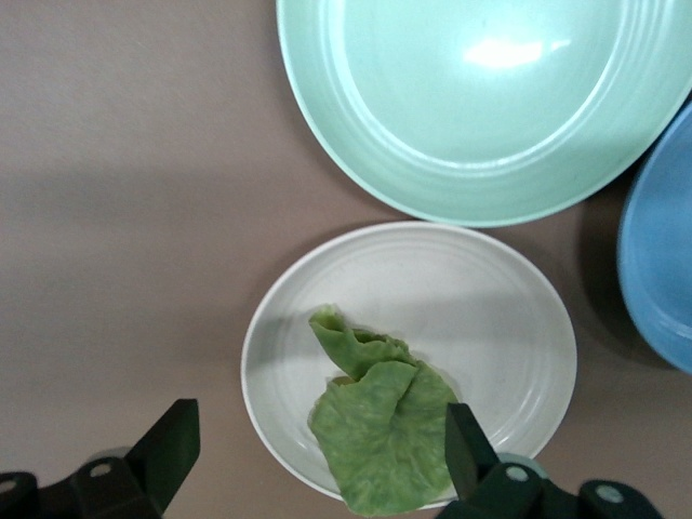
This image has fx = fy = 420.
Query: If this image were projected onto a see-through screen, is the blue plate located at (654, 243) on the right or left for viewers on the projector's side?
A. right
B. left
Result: A.
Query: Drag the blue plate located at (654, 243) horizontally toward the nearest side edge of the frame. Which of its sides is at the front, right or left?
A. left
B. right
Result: B.
